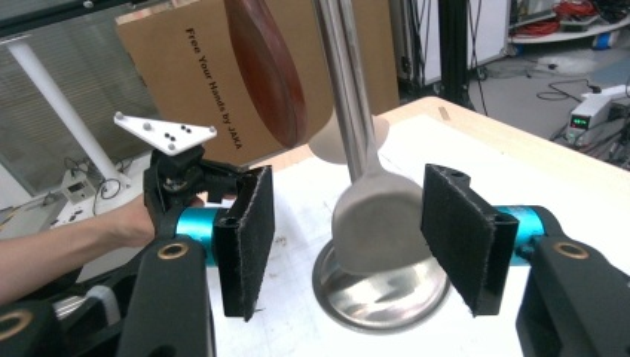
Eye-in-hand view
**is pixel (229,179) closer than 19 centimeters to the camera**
No

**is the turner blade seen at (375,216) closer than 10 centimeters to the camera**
No

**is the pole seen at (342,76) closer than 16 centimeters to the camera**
No

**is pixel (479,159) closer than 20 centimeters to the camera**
No

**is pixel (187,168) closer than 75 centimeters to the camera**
Yes

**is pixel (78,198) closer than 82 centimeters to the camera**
No

